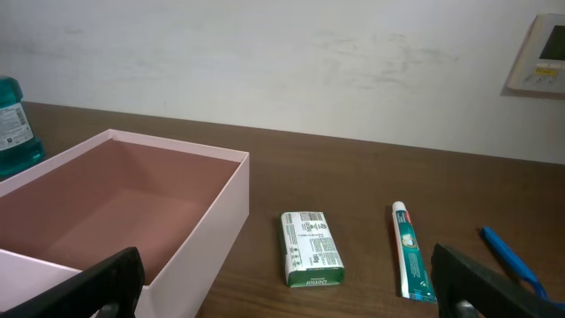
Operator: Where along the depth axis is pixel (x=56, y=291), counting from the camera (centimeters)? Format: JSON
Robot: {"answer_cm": 6.5}
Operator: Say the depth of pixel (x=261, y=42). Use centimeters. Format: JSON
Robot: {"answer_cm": 56.0}
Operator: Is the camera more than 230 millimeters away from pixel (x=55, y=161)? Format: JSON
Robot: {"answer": true}
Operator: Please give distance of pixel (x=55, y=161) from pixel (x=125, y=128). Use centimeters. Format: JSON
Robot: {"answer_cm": 31.2}
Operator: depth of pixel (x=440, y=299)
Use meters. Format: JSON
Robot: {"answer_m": 0.089}
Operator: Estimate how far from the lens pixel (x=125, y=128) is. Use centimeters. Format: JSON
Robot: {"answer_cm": 59.7}
